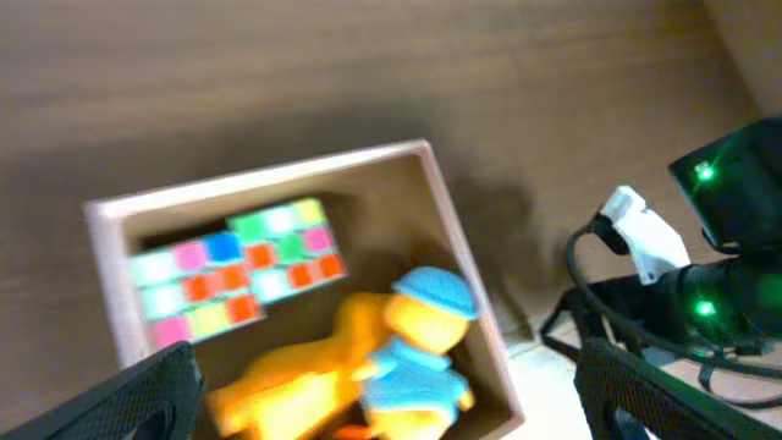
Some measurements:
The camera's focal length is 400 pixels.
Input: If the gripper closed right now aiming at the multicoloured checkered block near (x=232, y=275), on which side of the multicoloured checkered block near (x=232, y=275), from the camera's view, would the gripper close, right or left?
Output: right
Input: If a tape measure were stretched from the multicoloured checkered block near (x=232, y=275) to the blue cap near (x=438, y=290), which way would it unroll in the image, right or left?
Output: right
